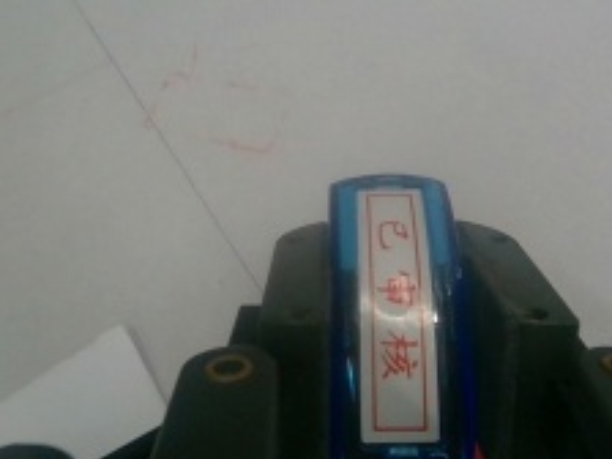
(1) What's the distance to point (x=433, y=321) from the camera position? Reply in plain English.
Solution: Point (x=433, y=321) is at a depth of 3.4 inches.
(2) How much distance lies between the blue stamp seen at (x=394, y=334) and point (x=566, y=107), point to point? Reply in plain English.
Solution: The vector from the blue stamp seen at (x=394, y=334) to point (x=566, y=107) has a length of 5.0 inches.
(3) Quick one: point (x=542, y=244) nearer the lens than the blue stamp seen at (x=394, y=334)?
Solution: no
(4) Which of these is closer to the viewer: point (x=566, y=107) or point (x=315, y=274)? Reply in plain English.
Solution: Between point (x=566, y=107) and point (x=315, y=274), the one that comes first in depth is point (x=315, y=274).
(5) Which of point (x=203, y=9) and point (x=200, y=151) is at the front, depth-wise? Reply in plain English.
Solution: Between point (x=203, y=9) and point (x=200, y=151), the one that comes first in depth is point (x=200, y=151).
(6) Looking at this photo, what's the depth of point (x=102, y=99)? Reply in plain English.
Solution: The range from the camera to point (x=102, y=99) is 7.8 inches.
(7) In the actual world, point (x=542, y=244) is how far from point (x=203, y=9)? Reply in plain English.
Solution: The distance from point (x=542, y=244) to point (x=203, y=9) is 5.5 inches.
